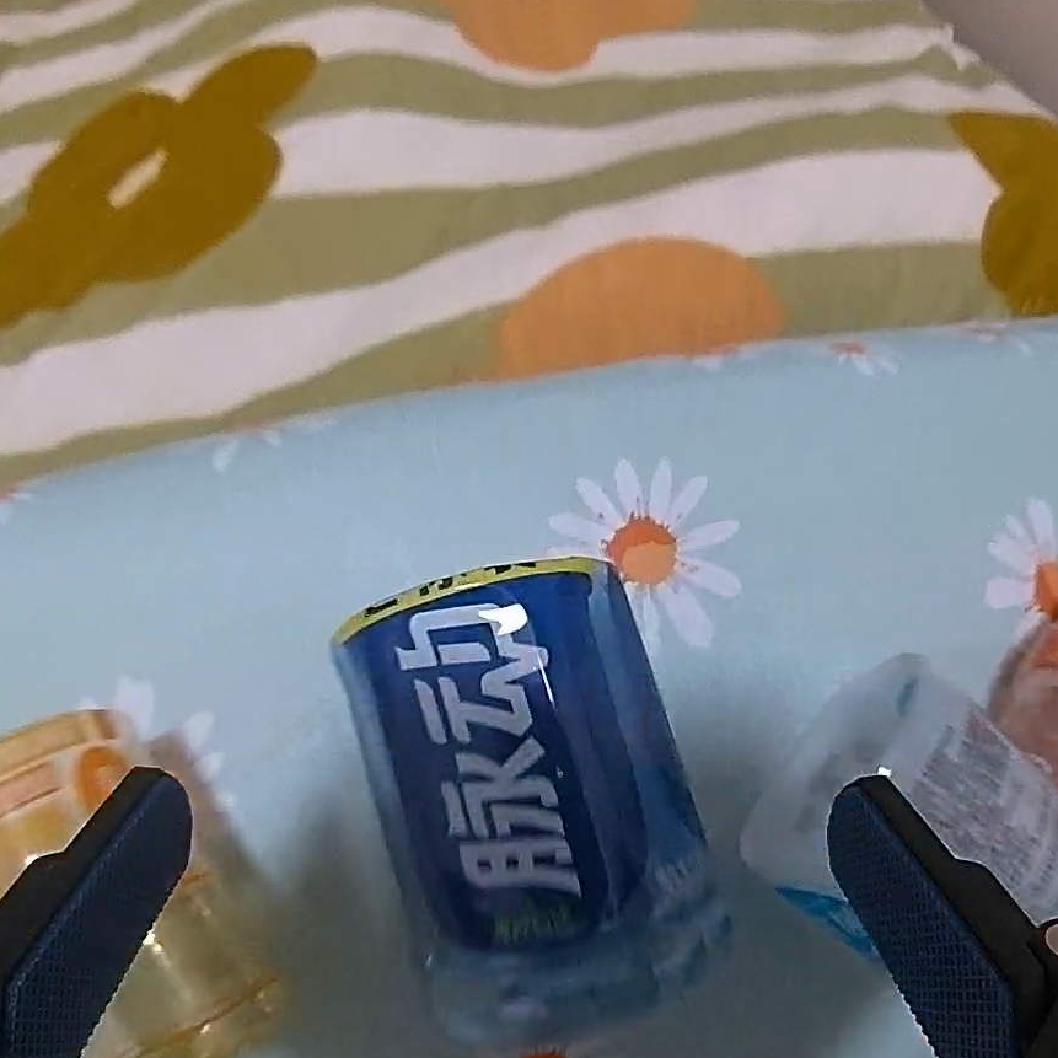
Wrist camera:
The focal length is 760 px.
(1) To drag a cursor across this photo from the yellow cup at x=211, y=965 to the blue cup at x=531, y=777, which way would you move the mouse, left or right?
Solution: right
(2) If the blue cup at x=531, y=777 drifted to the right in the image, would it gain clearance from the yellow cup at x=211, y=965?
Solution: yes
